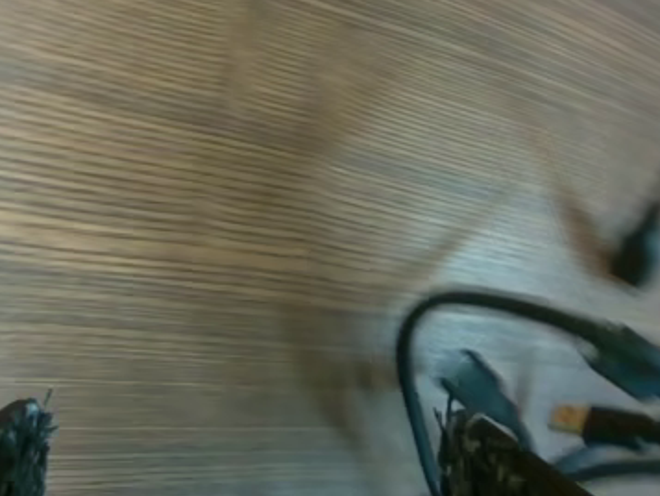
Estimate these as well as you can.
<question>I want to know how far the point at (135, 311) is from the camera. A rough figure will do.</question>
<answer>About 19cm.</answer>
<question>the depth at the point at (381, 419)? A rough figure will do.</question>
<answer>About 24cm.</answer>
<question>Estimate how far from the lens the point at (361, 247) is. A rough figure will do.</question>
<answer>About 23cm.</answer>
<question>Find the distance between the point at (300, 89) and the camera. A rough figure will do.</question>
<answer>About 21cm.</answer>
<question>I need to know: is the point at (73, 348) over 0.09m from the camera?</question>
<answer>Yes.</answer>
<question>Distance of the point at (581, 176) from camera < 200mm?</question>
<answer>No.</answer>
